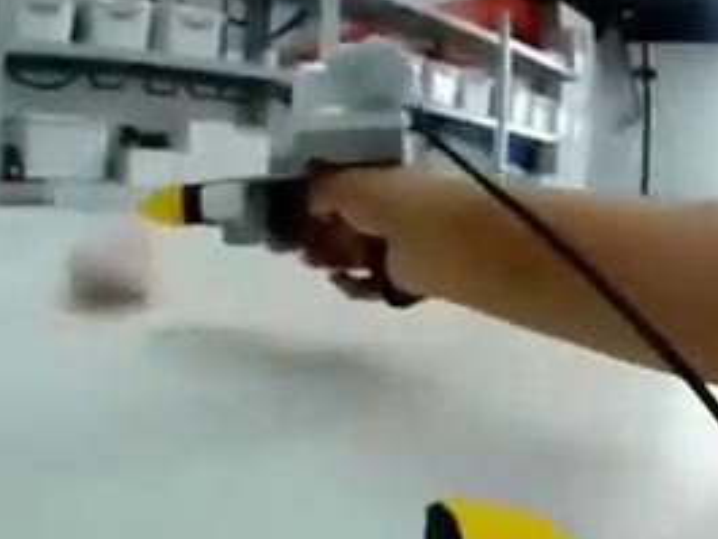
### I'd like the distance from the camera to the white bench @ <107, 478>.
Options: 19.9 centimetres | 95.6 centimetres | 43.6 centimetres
19.9 centimetres

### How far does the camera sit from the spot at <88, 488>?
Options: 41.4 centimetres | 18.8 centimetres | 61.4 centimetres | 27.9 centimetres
18.8 centimetres

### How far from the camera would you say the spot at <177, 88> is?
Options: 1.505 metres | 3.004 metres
3.004 metres

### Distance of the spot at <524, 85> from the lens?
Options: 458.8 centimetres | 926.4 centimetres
458.8 centimetres

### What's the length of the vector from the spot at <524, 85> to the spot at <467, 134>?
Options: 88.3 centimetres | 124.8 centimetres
88.3 centimetres

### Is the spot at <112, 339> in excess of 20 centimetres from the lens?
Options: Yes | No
Yes

